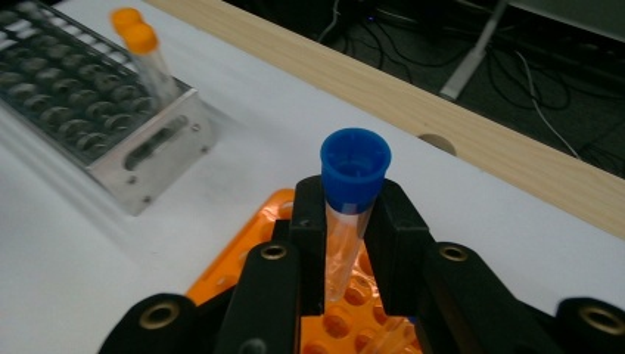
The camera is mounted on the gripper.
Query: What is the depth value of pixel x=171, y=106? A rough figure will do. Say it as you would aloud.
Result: ten inches
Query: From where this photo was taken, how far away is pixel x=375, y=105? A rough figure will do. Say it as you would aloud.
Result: fifteen inches
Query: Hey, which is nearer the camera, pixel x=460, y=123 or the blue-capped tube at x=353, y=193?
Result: the blue-capped tube at x=353, y=193
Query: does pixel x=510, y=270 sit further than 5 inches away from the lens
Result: yes
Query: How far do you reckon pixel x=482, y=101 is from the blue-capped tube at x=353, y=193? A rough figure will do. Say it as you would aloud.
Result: fifty-eight inches
